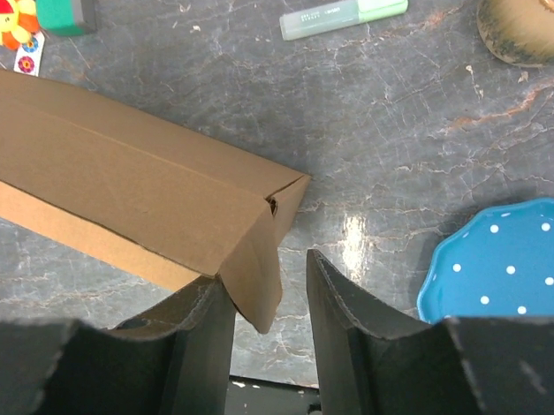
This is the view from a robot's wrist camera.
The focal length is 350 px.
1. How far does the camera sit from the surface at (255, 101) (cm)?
34.3
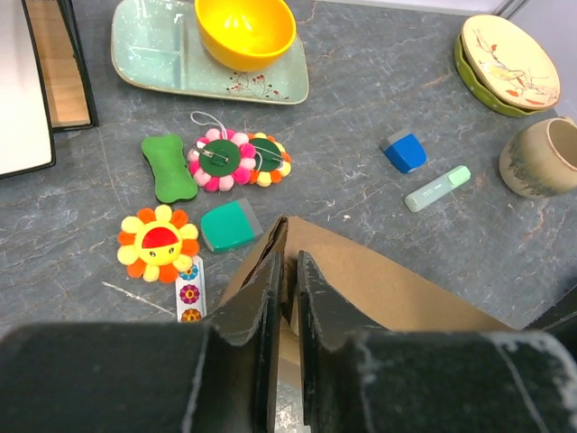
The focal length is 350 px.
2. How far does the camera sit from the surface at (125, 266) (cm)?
31.2
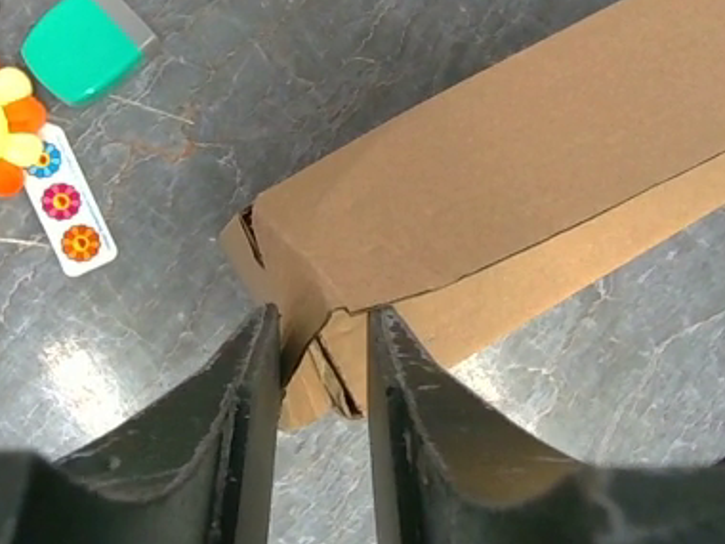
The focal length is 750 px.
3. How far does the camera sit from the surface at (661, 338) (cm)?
41.8
